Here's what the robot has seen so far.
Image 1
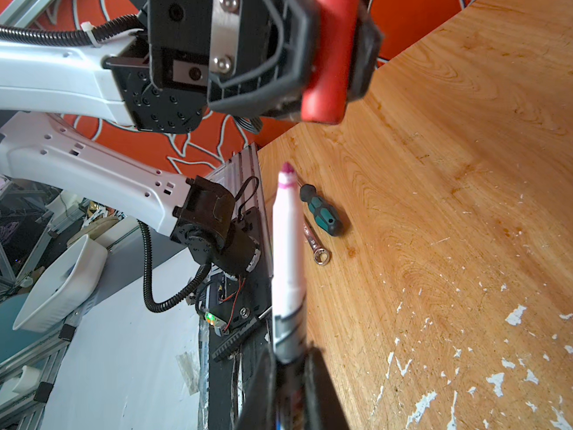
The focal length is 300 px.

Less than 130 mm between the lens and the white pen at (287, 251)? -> Yes
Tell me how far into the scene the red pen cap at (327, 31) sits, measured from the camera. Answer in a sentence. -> The distance from the camera to the red pen cap at (327, 31) is 66 mm.
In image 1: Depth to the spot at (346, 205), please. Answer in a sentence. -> As far as I can tell, the spot at (346, 205) is 436 mm from the camera.
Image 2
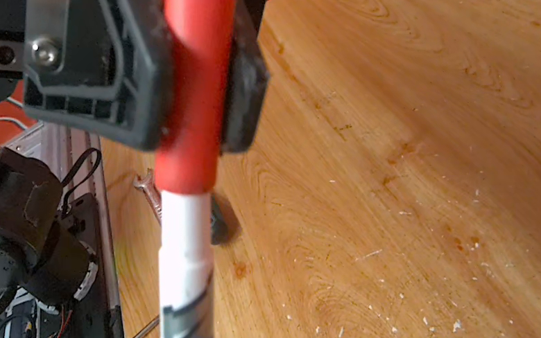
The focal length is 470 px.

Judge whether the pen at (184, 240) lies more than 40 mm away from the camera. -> Yes
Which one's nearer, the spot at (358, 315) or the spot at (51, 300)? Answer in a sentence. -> Depth-wise, of the spot at (358, 315) and the spot at (51, 300), the nearer is the spot at (358, 315).
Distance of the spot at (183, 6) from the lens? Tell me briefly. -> The spot at (183, 6) sits 68 mm from the camera.
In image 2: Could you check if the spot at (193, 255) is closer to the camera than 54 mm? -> No
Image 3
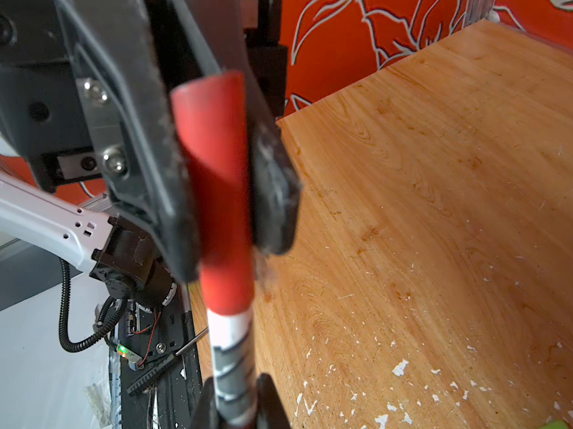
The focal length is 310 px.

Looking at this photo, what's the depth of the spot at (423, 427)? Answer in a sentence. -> The distance from the camera to the spot at (423, 427) is 329 mm.
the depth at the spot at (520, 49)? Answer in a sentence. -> From the lens, the spot at (520, 49) is about 617 mm away.
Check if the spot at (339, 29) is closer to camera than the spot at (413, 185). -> No
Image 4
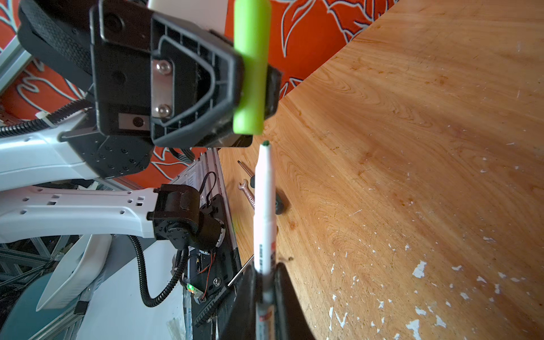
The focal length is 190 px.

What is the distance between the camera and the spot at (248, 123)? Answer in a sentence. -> The camera's distance to the spot at (248, 123) comes out to 66 mm.
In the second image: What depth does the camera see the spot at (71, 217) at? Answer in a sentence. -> From where the picture was taken, the spot at (71, 217) is about 502 mm away.
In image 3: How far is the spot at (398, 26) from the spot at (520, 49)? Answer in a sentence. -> In the real scene, the spot at (398, 26) and the spot at (520, 49) are separated by 216 mm, point to point.
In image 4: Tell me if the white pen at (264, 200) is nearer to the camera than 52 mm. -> No
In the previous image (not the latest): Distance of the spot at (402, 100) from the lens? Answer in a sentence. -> The spot at (402, 100) lies at roughly 611 mm from the camera.
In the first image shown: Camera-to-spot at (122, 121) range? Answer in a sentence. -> The distance from the camera to the spot at (122, 121) is 244 mm.
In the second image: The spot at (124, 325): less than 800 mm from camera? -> Yes
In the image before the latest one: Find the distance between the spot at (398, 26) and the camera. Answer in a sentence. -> The camera's distance to the spot at (398, 26) comes out to 690 mm.
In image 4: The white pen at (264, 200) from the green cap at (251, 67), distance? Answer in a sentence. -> The white pen at (264, 200) and the green cap at (251, 67) are 46 mm apart.
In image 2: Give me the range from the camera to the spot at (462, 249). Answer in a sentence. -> The spot at (462, 249) lies at roughly 369 mm from the camera.
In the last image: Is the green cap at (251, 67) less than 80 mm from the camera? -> Yes
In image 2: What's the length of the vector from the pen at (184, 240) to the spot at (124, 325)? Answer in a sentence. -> The actual distance between the pen at (184, 240) and the spot at (124, 325) is close to 377 mm.
